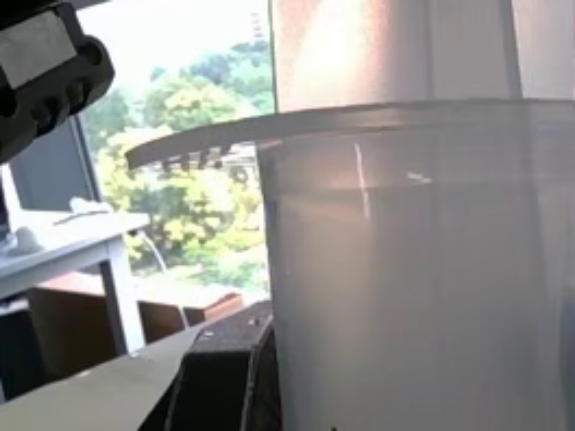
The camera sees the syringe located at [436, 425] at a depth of 3.0 inches.
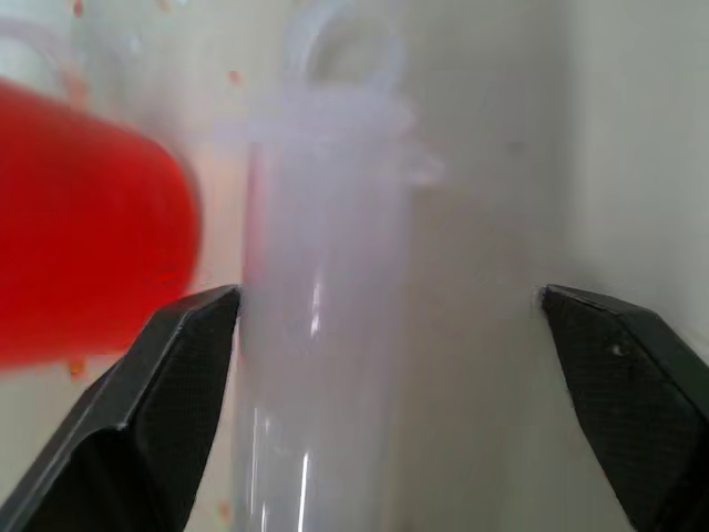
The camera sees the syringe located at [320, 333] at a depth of 3.6 inches.
